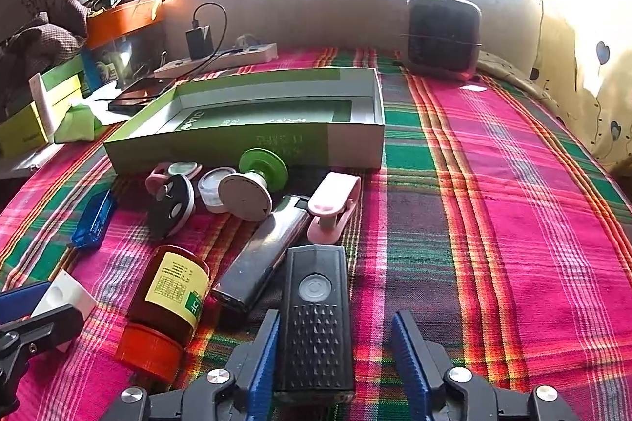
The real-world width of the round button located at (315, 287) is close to 1.2 cm.
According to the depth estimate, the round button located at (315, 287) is 11.5 cm from the camera.
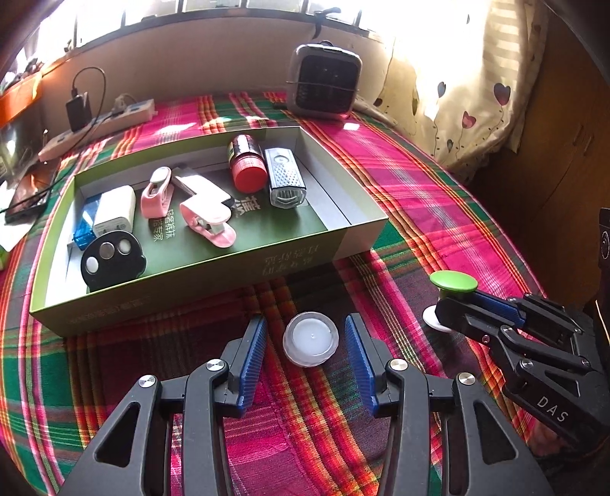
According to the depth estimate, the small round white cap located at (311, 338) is 11.1 cm from the camera.
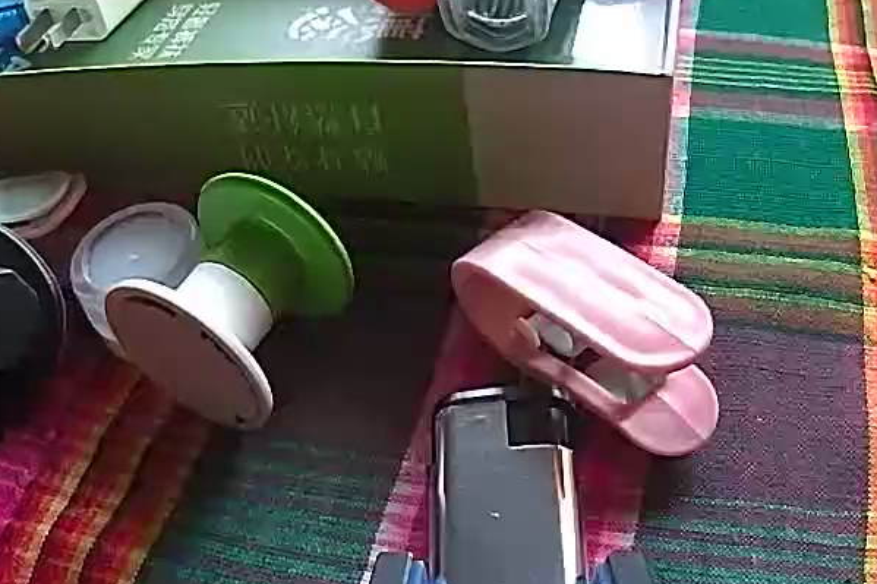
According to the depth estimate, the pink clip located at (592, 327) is 13.2 cm from the camera.
